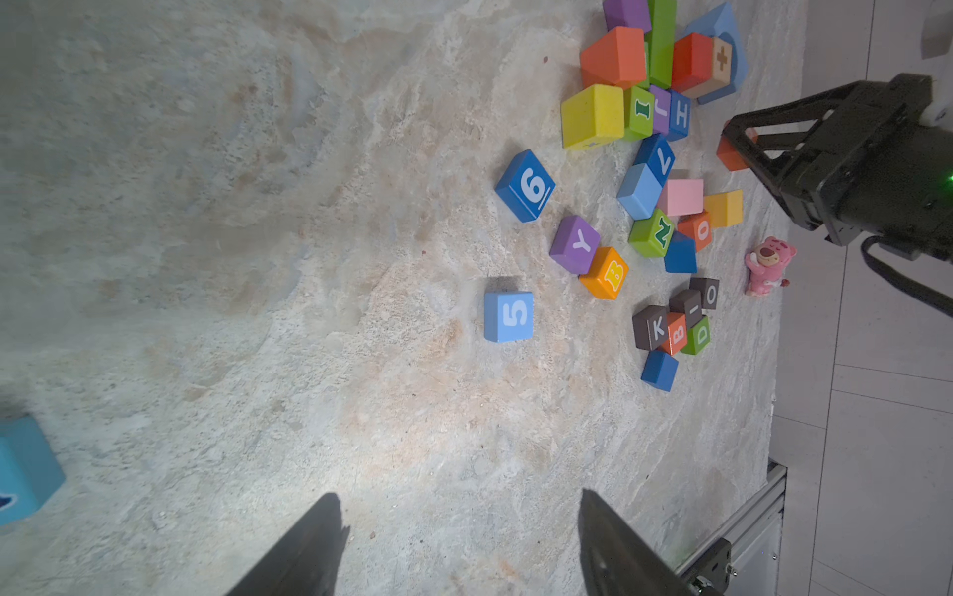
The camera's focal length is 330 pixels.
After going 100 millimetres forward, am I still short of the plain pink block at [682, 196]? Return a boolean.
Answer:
True
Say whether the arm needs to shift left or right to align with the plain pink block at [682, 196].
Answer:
right
